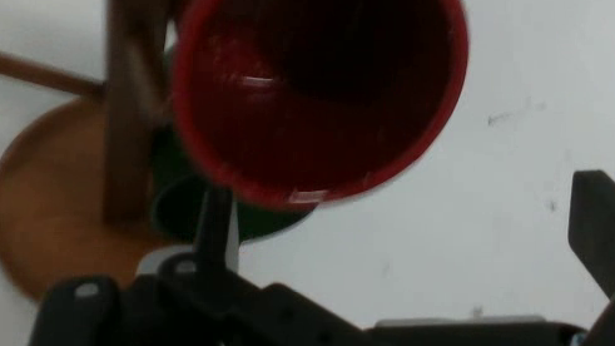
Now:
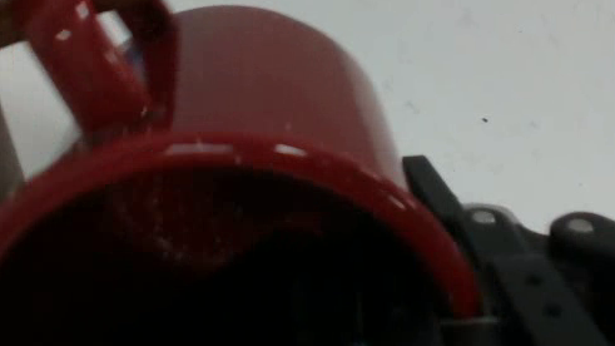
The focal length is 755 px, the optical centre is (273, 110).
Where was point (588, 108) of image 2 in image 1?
[509, 0]
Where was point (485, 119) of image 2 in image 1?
hidden
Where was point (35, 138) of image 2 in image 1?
[79, 40]
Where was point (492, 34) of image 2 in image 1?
out of view
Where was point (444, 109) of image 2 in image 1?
hidden
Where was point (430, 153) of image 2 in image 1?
hidden
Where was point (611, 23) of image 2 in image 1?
out of view
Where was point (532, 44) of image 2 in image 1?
out of view
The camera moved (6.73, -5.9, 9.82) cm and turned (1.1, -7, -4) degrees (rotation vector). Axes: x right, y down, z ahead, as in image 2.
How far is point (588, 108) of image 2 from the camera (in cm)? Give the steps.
Match in image 1: (509, 0)
Lens distortion: small
Without the rotation = (509, 0) rotated by (-1.1, 7, 4) degrees = (621, 31)
Disparity in y = 31 - 108 = -77 px
Pixels from centre = 31 - 110 = -79 px
Depth = (focal length * move down - pixels from centre * move ahead) / disparity = (755 * (-5.9) - (-79) * 9.82) / (-77) = (-4454.5 - (-775.78)) / (-77) = -3678.72 / (-77) = 47.8 cm
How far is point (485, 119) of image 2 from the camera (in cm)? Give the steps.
Match in image 1: hidden, so can't triangulate
Estimated depth ~ 46.5 cm
